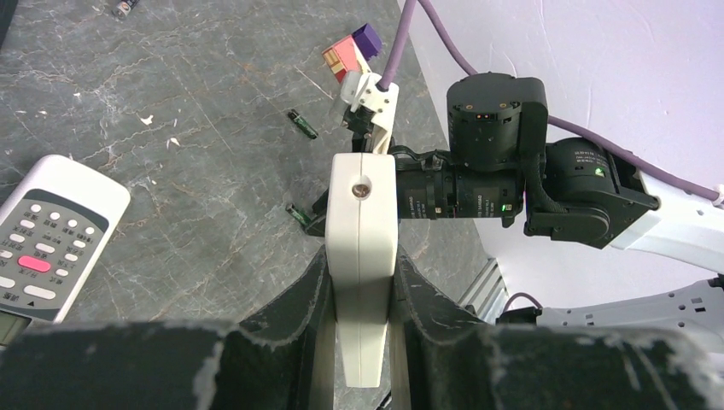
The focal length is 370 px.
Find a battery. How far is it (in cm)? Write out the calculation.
Pixel: (293, 114)
Edges: (289, 111), (315, 137)
Size in pixels = sqrt((315 - 289)**2 + (137 - 111)**2) = 37 px
Physical size ~ 4.3 cm
Distance from the camera = focal length * physical size / size in pixels = 370 * 4.3 / 37 = 43.0 cm
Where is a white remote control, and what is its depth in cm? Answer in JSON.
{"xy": [64, 208], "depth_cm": 22.3}
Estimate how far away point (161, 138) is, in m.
0.300
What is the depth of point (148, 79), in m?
0.304
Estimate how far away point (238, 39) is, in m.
0.392
